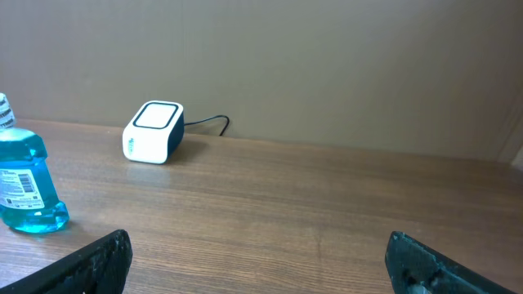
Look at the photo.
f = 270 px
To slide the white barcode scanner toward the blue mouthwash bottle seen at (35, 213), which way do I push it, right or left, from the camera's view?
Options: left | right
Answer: left
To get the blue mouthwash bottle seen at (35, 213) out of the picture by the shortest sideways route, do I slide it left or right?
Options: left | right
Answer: left
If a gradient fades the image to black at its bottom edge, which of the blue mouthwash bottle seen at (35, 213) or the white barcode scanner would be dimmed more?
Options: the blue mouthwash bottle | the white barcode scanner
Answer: the blue mouthwash bottle
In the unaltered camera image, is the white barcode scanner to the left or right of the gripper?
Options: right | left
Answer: left
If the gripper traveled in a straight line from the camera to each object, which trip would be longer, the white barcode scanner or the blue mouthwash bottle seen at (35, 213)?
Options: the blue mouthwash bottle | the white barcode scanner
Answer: the white barcode scanner
